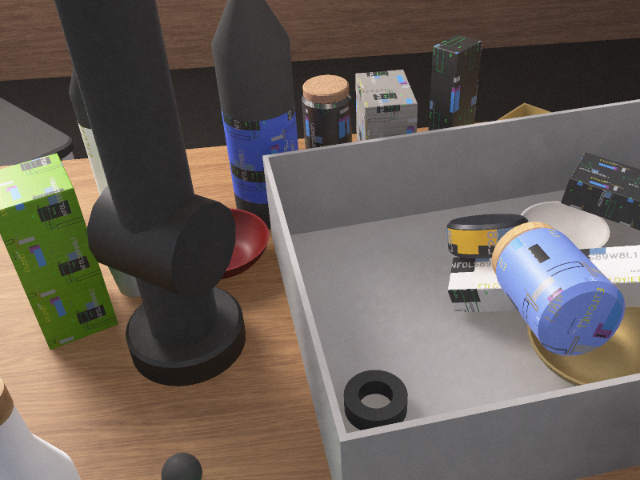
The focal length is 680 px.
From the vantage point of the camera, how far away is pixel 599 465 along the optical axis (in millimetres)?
573

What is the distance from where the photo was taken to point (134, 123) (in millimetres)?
526

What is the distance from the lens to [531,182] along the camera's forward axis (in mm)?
888

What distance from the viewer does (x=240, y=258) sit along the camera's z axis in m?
0.828

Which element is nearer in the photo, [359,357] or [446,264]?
[359,357]

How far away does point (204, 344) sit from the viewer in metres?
0.676

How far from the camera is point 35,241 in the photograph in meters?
0.652

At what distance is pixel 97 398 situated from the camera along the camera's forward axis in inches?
26.56

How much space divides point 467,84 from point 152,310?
0.484m

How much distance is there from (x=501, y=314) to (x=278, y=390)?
253 mm

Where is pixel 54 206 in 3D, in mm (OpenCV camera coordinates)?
(-249, -31, 643)

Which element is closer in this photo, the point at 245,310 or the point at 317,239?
the point at 245,310

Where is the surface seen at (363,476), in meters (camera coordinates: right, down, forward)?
(0.033, 0.177, 0.511)

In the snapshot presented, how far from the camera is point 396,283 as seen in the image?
780mm

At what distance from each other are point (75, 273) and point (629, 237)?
635 mm

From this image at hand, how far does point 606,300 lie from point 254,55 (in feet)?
1.414

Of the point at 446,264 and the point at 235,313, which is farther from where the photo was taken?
the point at 446,264
